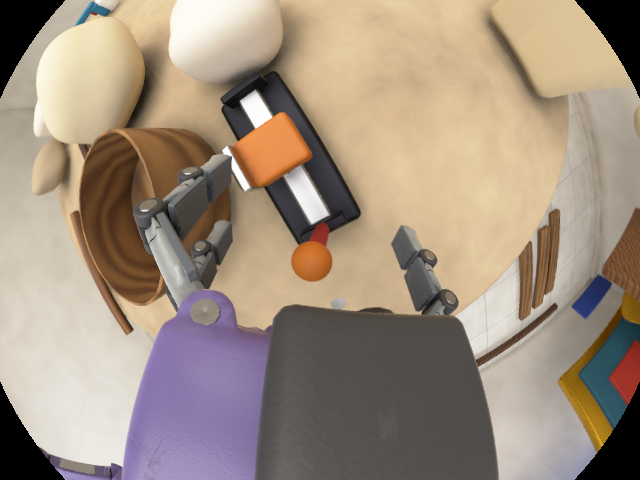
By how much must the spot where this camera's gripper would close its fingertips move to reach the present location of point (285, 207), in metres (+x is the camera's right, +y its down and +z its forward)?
(-0.039, -0.023, 0.094)

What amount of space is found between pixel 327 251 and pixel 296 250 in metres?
0.020

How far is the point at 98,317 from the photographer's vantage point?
1.126 metres

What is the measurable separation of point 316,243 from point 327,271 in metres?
0.020

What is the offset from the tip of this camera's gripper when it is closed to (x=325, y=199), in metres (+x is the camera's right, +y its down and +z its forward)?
(0.009, -0.031, 0.087)

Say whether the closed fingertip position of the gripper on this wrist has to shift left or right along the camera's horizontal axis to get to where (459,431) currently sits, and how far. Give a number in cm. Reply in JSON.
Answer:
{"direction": "right", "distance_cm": 1.9}

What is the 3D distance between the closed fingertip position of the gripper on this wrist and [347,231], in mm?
120

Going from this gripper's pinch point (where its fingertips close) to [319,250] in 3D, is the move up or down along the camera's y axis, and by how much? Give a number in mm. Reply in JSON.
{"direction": "down", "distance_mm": 23}

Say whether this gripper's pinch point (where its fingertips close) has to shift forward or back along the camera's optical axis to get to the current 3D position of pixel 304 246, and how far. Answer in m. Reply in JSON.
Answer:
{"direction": "back", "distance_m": 0.018}

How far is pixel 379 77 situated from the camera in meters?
0.201

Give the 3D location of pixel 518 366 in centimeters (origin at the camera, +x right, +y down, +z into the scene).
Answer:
(179.6, 114.5, 104.1)

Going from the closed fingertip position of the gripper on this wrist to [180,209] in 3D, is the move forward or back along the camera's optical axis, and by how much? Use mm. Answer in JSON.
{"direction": "back", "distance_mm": 78}

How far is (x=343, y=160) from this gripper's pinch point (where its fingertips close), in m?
0.122

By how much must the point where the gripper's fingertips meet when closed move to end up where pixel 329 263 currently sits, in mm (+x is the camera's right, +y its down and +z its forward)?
(8, 31, -18)

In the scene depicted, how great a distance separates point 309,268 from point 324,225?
0.087 m

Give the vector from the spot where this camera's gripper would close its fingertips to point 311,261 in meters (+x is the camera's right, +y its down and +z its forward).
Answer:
(-0.003, 0.029, -0.023)

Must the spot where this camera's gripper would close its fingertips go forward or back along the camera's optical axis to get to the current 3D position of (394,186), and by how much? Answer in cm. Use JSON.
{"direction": "forward", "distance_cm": 9.0}

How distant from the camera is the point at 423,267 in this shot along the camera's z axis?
0.120 m

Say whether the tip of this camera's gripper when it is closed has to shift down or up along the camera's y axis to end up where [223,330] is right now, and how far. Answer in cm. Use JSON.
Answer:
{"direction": "down", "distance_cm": 3.6}

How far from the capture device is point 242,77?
0.625 feet
